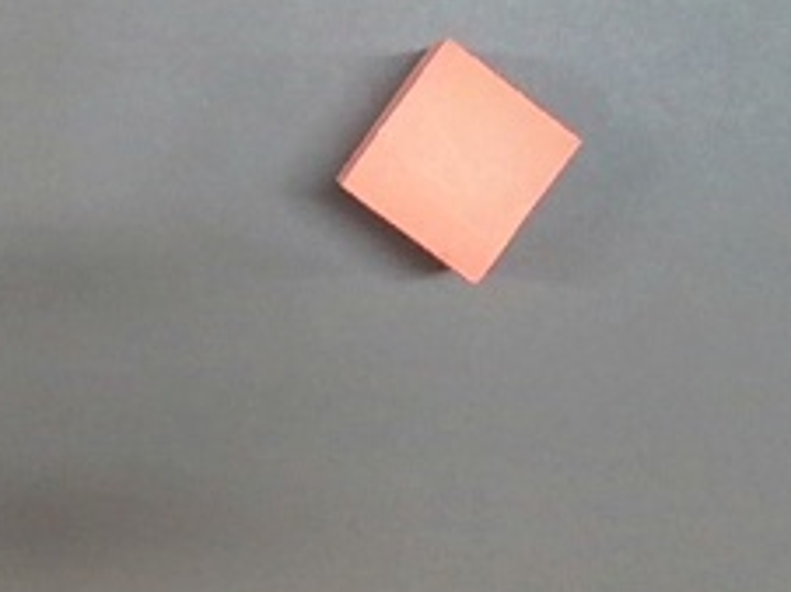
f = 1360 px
**Planning a pinch grasp: is the orange block near (463, 155) narrower than the 1 inch finger gap? Yes or no?**
no

**How far back from the lens is the orange block near (463, 155), in inches? No need to be exact. Reply in plain English.**
Seen from the camera, the orange block near (463, 155) lies at a depth of 19 inches.

